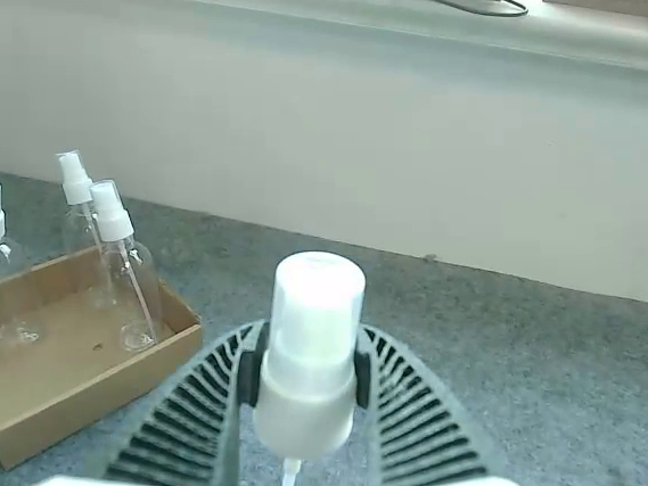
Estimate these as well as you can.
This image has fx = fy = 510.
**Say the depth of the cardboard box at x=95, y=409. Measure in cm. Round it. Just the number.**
37

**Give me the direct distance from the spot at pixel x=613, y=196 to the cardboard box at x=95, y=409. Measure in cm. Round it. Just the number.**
47

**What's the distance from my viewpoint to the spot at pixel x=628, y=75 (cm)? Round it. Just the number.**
41

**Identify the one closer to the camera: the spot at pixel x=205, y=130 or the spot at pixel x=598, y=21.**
spot at pixel x=598, y=21

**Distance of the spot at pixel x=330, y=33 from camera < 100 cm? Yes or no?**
yes

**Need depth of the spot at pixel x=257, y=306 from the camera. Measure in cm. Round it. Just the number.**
48

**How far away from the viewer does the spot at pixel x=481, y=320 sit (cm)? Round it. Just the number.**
48

